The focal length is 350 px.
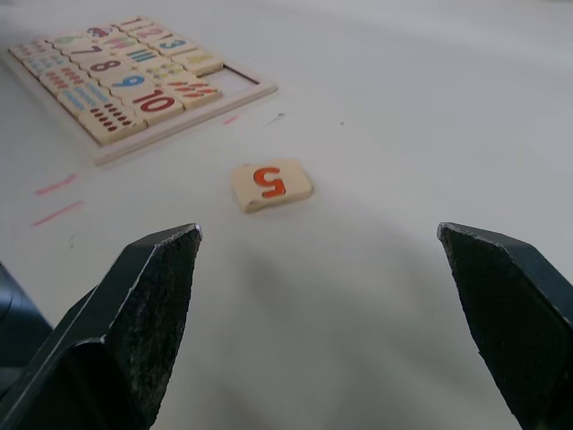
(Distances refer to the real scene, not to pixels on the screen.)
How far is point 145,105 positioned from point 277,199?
119 millimetres

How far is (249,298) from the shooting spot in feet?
0.417

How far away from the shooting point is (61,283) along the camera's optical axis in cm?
13.2

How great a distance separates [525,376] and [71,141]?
22.3 cm

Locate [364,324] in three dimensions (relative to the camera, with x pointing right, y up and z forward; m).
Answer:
(0.027, -0.038, 0.120)

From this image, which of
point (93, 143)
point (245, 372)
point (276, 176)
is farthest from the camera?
point (93, 143)

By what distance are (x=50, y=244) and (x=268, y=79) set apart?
0.568 ft

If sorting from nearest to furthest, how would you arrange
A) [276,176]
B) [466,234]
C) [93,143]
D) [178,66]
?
[466,234], [276,176], [93,143], [178,66]

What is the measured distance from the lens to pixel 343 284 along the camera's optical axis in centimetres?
13.2

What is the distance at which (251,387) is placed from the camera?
0.105m

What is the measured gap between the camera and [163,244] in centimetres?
7.7

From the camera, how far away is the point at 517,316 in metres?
0.068

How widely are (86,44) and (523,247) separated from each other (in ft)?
1.115

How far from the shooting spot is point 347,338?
117 millimetres

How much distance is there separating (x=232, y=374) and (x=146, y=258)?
56 millimetres

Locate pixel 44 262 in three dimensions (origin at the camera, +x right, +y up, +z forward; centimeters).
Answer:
(-9.7, -2.0, 13.9)

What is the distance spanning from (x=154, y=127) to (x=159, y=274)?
15.4 cm

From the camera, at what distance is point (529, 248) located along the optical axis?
0.073 metres

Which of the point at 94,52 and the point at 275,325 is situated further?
the point at 94,52

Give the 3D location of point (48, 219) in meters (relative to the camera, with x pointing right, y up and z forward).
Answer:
(-0.106, -0.003, 0.156)

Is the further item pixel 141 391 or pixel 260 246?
pixel 260 246

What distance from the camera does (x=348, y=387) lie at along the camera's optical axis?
0.106 metres

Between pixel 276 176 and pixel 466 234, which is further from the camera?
pixel 276 176
